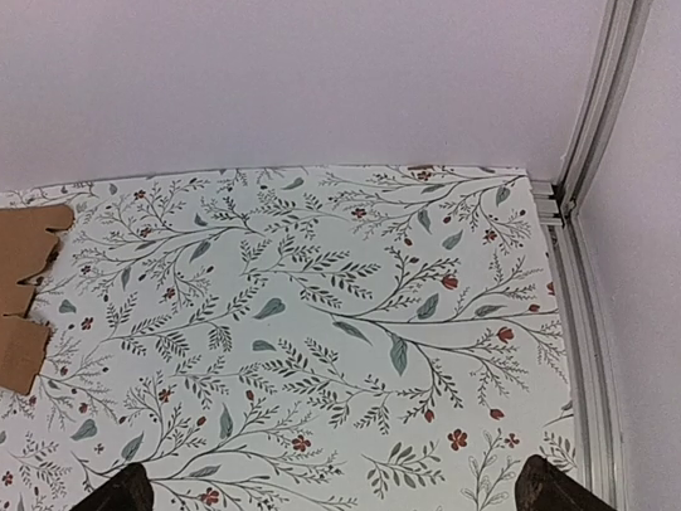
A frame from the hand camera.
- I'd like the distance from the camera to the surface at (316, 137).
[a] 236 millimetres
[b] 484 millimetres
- b
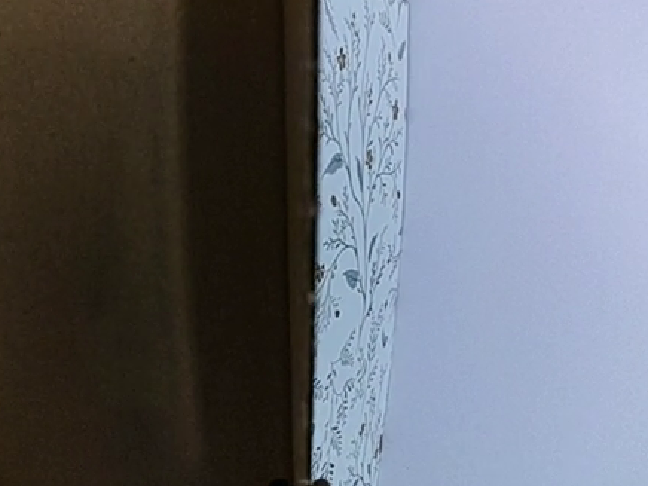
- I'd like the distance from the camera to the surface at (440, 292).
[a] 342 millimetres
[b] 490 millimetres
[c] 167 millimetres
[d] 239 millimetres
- b
